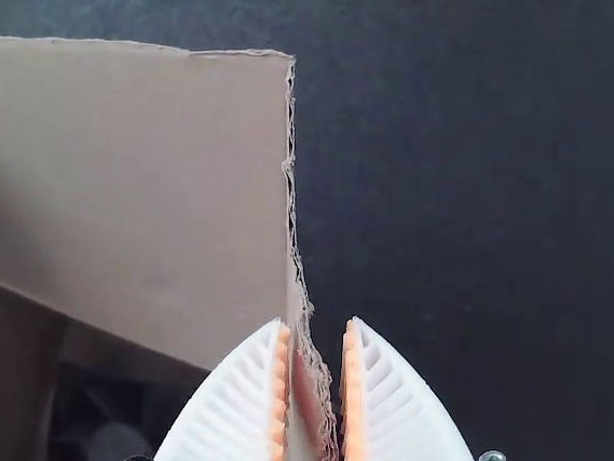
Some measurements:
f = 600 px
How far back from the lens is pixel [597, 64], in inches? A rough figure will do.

13in.

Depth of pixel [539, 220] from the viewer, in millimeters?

301mm.

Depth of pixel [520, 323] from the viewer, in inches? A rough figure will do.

11in.

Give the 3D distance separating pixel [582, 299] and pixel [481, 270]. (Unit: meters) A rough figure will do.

0.06m.

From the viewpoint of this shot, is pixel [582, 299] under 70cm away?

Yes.

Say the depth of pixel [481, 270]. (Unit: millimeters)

298mm.

